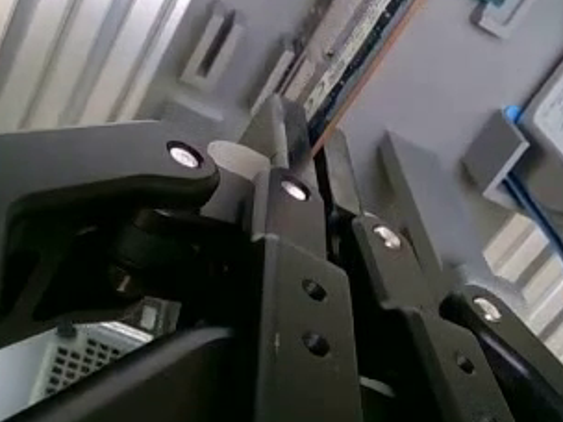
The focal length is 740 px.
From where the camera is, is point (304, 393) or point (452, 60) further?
point (452, 60)

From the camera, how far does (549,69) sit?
362mm

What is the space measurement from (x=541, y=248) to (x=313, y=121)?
0.317 metres

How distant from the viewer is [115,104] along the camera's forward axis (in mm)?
365

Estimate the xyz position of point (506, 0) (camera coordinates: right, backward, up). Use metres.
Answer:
(0.103, -0.333, 0.097)

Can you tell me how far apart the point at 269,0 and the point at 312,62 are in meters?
0.035

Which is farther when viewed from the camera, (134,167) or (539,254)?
(539,254)

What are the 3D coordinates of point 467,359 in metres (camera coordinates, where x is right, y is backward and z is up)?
(0.024, -0.095, -0.019)

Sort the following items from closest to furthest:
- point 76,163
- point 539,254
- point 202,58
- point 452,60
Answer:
point 76,163 < point 202,58 < point 452,60 < point 539,254

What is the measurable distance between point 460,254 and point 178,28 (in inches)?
6.57

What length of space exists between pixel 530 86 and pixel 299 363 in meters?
0.323

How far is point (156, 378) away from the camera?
0.077m

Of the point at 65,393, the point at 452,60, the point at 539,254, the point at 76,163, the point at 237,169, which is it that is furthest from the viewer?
the point at 539,254

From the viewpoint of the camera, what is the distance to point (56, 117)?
36.7cm

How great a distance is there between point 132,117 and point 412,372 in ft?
0.978

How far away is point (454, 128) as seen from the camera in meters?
0.377

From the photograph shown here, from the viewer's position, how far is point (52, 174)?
8.8 cm

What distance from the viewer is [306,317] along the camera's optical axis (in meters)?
0.087

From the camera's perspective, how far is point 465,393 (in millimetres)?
87

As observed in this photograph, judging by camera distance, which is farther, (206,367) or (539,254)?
(539,254)

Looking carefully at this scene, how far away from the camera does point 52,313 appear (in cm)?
9.8

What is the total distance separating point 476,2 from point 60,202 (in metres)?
0.299

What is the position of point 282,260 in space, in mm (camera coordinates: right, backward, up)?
(0, -95, -6)
